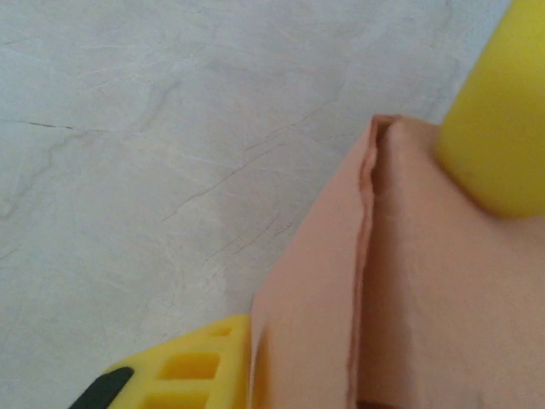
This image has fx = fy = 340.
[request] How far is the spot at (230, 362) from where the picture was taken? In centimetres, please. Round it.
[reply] about 6 cm
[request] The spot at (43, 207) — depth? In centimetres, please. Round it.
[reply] about 13 cm
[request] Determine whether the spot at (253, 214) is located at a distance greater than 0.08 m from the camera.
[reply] yes
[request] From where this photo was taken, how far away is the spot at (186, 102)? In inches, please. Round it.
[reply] about 7 in
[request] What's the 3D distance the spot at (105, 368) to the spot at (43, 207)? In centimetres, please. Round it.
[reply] about 7 cm
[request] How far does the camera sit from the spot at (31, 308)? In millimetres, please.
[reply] about 114 mm
